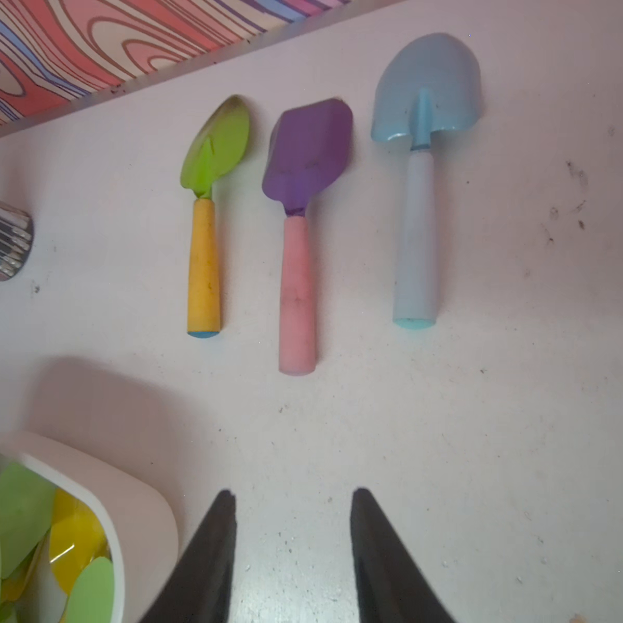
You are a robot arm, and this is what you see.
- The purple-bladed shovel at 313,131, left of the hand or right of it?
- My answer: right.
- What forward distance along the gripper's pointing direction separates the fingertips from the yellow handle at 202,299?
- 17.9 cm ahead.
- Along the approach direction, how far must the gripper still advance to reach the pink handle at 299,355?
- The pink handle at 299,355 is 13.1 cm ahead.
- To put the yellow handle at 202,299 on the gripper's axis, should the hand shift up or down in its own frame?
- It's down in the gripper's frame.
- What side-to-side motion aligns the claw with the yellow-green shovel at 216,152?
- 6.4 cm to the left.
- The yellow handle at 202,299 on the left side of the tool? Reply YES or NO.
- YES
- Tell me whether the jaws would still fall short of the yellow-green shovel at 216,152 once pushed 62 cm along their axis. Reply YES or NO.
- NO
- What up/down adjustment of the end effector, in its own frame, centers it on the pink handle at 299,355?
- You'd move 4.0 cm down.
